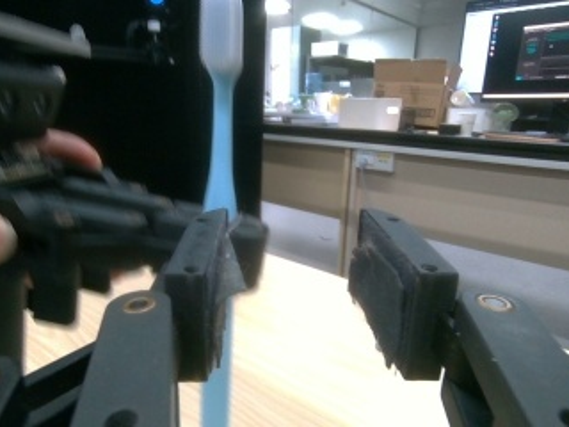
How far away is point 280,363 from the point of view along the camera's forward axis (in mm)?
393

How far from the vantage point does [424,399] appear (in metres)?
0.355

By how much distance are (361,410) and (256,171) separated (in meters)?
1.232

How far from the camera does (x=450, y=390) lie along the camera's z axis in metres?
0.071

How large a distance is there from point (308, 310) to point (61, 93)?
1.300 ft

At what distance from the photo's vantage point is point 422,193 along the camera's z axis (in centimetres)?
159.8

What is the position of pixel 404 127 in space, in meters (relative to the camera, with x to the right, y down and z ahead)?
(0.553, -0.401, 1.832)

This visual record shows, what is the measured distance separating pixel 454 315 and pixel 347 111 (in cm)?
173.6

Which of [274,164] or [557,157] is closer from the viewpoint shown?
[557,157]

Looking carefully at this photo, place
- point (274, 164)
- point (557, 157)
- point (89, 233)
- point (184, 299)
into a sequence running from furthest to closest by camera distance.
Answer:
point (274, 164), point (557, 157), point (89, 233), point (184, 299)

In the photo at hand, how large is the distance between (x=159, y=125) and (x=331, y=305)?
46.47 inches

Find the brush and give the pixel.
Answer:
(223, 134)

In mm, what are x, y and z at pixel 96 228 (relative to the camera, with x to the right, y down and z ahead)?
(-62, 5, 123)

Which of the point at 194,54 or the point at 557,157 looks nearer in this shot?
the point at 557,157

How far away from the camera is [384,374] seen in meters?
0.385

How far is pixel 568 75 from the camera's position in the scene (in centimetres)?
158.0

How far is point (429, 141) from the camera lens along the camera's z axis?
109.5 cm

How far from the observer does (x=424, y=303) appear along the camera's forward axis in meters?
0.073
